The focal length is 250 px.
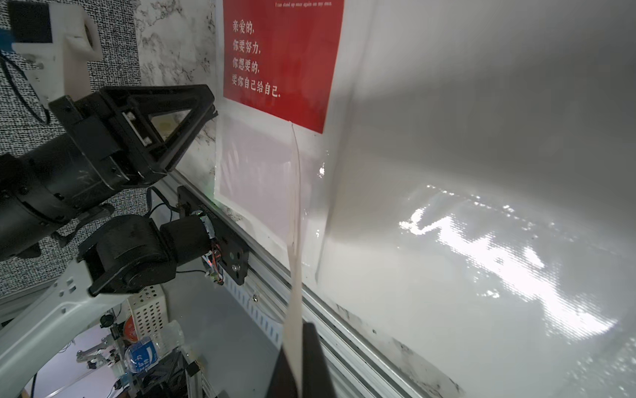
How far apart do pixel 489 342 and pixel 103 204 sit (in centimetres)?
30.2

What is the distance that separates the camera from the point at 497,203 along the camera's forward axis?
13.9 cm

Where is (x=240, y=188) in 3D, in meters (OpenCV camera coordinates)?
(-0.094, -0.012, 0.295)

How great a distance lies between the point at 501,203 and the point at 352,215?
95 mm

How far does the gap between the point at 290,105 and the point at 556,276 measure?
19.5cm

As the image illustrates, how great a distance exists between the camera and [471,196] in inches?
5.72

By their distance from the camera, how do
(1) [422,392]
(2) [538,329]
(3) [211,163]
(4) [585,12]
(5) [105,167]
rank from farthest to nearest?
(3) [211,163], (1) [422,392], (5) [105,167], (2) [538,329], (4) [585,12]

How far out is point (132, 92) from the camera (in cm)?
19.0

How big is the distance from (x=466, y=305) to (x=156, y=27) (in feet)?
1.661

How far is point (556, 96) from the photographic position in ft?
0.380

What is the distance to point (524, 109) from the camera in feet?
0.404

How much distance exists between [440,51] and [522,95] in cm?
4.3

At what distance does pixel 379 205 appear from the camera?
0.596ft

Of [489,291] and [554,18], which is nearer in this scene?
[554,18]

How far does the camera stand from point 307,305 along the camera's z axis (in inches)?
11.29

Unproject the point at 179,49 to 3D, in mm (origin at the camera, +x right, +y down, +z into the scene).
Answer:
(-196, -197, 341)

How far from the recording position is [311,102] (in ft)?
0.628

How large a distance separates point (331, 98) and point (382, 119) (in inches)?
1.63

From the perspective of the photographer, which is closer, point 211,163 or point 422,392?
point 422,392

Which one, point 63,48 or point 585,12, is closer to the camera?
point 585,12

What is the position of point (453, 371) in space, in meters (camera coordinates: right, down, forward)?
(0.095, 0.113, 0.182)

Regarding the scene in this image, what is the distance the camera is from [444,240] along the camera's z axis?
0.160 metres

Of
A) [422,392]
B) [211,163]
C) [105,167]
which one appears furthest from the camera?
[211,163]
